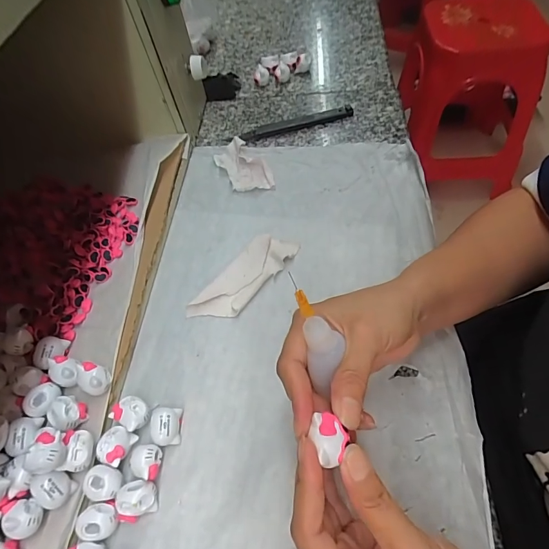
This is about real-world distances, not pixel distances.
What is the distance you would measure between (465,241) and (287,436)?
20.0cm

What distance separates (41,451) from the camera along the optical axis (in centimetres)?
23.8

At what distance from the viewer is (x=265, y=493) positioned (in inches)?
10.05

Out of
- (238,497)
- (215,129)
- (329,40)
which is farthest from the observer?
(329,40)

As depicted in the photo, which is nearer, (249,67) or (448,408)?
(448,408)

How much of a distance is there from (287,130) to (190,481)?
386mm

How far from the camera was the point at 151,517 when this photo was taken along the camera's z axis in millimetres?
258

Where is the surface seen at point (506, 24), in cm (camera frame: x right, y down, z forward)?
(66.8, -72.0, 111.0)

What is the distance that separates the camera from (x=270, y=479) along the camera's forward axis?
0.259m

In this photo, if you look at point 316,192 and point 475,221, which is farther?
point 316,192

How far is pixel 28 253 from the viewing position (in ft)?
1.255

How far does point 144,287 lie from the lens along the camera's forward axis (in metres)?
0.348

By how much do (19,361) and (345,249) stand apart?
0.948 ft

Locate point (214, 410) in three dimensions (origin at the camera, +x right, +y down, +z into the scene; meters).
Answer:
(-0.046, 0.103, 0.292)

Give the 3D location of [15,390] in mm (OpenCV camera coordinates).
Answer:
(-193, 87, 287)

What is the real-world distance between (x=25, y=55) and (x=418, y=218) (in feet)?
1.415

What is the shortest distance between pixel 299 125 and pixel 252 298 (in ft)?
0.816

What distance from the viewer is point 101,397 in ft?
0.950

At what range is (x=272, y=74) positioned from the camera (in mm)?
559

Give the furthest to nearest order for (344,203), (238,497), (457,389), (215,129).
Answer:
(215,129)
(344,203)
(457,389)
(238,497)

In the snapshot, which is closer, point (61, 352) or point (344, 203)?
point (61, 352)

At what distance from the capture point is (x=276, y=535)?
24.2 centimetres

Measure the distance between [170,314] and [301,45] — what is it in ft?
1.688
